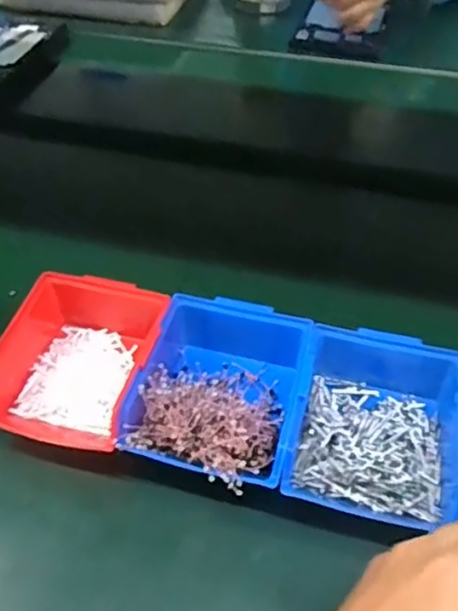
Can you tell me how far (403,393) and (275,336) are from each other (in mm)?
121

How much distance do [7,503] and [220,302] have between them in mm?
228

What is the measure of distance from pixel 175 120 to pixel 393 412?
98.1cm

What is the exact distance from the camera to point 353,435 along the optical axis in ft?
1.520

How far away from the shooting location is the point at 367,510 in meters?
0.420

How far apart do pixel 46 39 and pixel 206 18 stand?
393 millimetres

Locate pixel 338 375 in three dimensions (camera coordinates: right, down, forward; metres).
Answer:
(0.095, 0.061, 0.515)

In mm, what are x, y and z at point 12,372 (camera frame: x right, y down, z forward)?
(-176, 54, 482)

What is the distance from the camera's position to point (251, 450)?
0.434 meters

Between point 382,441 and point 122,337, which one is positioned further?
point 122,337

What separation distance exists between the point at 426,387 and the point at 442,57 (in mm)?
953

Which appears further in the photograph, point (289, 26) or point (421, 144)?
point (421, 144)

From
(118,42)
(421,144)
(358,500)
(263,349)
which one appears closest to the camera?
(358,500)

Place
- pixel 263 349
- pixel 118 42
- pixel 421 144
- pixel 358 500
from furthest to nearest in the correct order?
pixel 421 144 > pixel 118 42 > pixel 263 349 > pixel 358 500

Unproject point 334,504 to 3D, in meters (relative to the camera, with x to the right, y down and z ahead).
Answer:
(0.074, 0.140, 0.422)

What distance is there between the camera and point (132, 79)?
117.9 cm

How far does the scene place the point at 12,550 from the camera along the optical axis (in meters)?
0.441

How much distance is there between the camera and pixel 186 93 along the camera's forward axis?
4.126ft

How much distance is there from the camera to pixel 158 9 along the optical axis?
3.419 ft

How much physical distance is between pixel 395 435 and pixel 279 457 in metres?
0.110

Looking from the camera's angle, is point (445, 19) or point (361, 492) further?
point (445, 19)

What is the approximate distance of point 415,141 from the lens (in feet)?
5.850

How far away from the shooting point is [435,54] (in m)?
1.194
